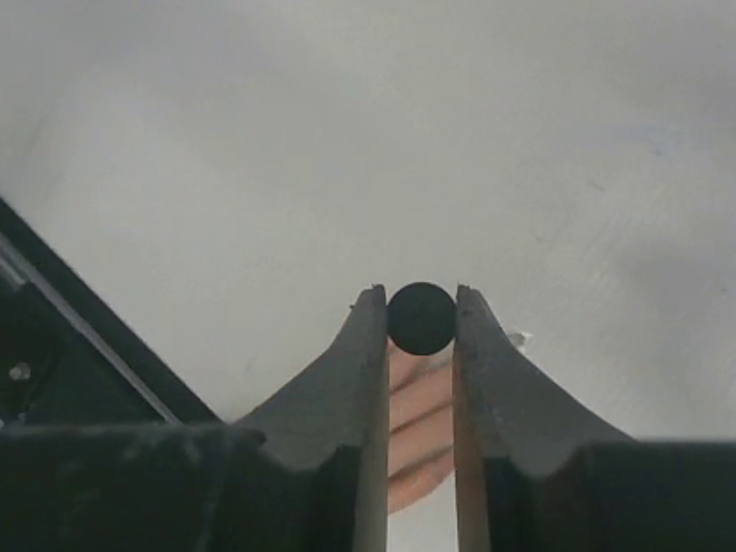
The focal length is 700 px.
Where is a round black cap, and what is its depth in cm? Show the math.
Pixel: (424, 317)
Opposite edges: (421, 283), (421, 354)
Apparent span = 354 - 283 = 71 px
Physical span ≈ 1.4 cm
Distance = focal length × physical span / apparent span = 700 × 1.4 / 71 = 13.8 cm
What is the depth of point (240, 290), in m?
0.463
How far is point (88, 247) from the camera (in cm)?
51.8
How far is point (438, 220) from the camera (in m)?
0.411
